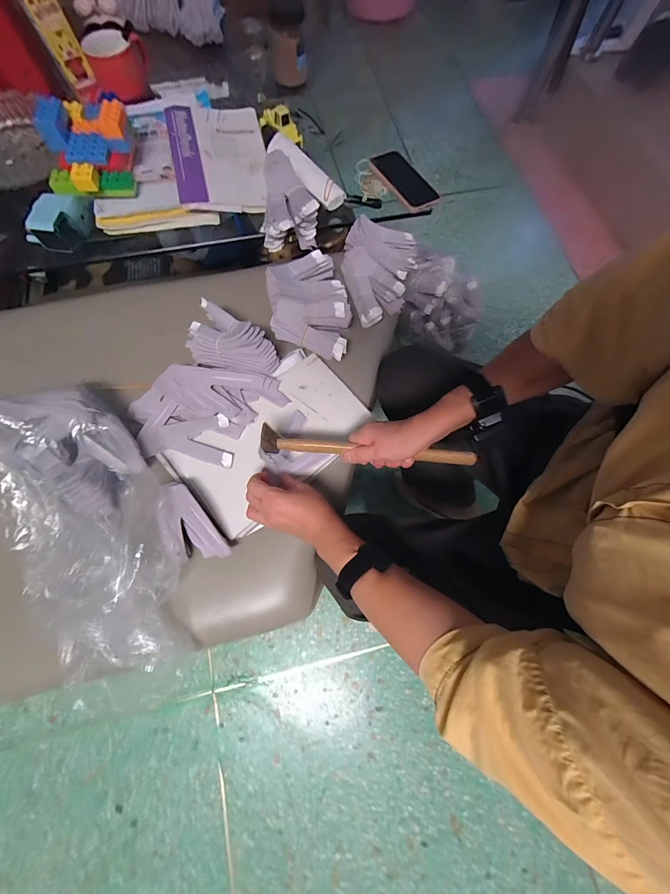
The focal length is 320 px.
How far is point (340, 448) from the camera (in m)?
0.412
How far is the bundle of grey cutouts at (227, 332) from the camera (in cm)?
50.7
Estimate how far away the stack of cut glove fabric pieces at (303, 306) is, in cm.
53.8
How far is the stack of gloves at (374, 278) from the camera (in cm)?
58.3
